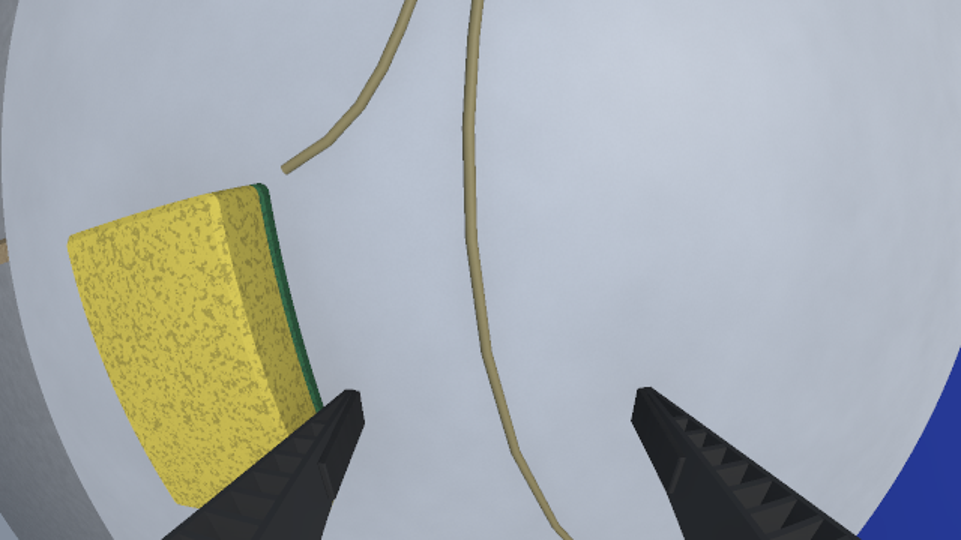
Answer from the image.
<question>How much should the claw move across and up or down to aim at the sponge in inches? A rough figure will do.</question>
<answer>left: 3 inches and up: 1 inch</answer>
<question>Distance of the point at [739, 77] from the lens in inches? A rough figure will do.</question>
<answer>4 inches</answer>
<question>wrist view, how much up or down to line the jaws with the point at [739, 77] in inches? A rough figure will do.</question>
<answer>up: 4 inches</answer>
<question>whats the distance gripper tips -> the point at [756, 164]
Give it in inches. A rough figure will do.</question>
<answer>5 inches</answer>
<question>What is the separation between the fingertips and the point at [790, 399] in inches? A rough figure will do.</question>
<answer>5 inches</answer>
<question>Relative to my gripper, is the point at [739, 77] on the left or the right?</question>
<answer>right</answer>
